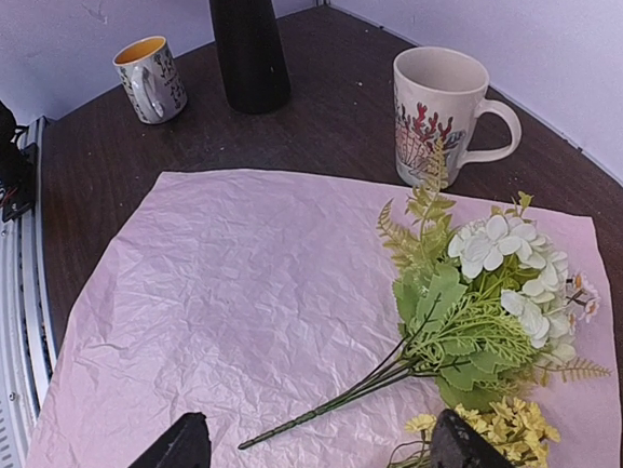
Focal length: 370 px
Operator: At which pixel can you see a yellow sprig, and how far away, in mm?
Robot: column 501, row 423, 213 millimeters
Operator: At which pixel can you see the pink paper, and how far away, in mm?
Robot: column 231, row 304, 333 millimeters
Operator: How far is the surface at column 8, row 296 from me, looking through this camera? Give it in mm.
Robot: 363
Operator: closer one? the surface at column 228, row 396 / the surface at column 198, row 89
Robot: surface at column 228, row 396
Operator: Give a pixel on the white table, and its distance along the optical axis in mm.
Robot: not in view
